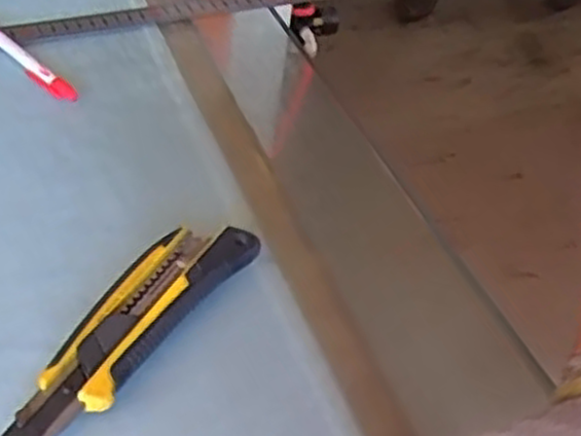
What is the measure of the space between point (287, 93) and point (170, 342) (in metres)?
0.798

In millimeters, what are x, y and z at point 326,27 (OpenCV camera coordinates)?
(50, -268, 1121)

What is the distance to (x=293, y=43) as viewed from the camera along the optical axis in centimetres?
107.6

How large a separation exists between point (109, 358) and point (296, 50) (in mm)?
807

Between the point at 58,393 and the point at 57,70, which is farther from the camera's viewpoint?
the point at 57,70

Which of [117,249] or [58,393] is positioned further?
[117,249]

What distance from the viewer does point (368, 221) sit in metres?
2.193

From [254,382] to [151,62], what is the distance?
0.281 meters

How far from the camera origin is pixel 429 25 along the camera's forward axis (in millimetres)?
2684

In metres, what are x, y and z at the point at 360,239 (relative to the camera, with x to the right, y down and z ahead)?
(0.187, 0.057, 2.181)

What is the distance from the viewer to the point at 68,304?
0.392 metres

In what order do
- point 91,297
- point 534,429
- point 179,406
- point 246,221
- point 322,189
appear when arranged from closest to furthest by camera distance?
point 534,429
point 179,406
point 91,297
point 246,221
point 322,189

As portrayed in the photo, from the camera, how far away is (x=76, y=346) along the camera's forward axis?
0.347m

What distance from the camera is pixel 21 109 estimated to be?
19.58 inches

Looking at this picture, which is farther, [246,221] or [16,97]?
[16,97]

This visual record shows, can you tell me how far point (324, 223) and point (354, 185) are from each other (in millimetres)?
134

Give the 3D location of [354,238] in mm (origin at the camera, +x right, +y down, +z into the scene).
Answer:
(170, 54, 2180)

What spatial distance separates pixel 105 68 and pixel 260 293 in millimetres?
229

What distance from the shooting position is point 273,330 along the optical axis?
1.289 ft

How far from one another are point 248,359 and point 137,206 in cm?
11.8

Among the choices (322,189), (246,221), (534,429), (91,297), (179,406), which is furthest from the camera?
(322,189)

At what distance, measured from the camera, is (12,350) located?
0.370 meters

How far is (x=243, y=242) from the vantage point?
41.2 cm
